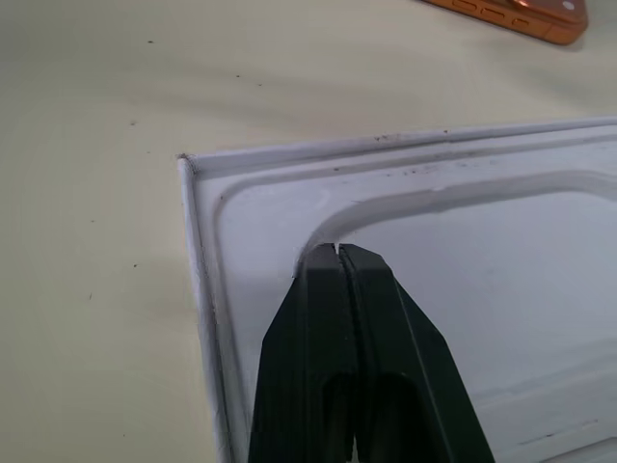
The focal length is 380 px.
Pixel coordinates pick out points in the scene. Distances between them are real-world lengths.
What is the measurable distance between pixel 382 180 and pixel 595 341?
0.073 m

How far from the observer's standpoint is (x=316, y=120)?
12.5cm

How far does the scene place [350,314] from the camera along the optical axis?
0.068m

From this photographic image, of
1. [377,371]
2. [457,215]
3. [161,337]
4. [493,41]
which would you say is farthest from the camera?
[493,41]

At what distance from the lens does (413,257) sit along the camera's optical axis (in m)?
0.110

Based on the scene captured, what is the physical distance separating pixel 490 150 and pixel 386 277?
0.248ft

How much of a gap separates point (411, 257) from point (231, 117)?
7.2 cm

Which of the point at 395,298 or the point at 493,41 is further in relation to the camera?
the point at 493,41

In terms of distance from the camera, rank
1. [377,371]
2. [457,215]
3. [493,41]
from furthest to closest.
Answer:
[493,41]
[457,215]
[377,371]

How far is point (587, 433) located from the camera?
9.0 cm

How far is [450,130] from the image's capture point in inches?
4.83

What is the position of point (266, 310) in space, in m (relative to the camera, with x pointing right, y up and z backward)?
(-0.009, -0.019, -0.092)

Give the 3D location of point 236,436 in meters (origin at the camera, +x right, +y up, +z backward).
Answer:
(-0.014, -0.042, -0.078)

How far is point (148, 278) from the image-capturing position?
9.5 centimetres

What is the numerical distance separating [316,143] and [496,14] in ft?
0.452

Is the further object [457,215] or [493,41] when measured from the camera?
[493,41]

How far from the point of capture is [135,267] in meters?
0.097

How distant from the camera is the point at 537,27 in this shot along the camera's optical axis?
0.613 ft

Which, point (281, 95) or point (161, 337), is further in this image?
point (281, 95)

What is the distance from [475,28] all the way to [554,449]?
0.180m

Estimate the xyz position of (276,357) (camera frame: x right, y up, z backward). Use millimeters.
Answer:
(-4, -21, -62)

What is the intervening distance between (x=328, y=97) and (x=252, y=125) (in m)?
0.031

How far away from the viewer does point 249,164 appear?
0.111 metres
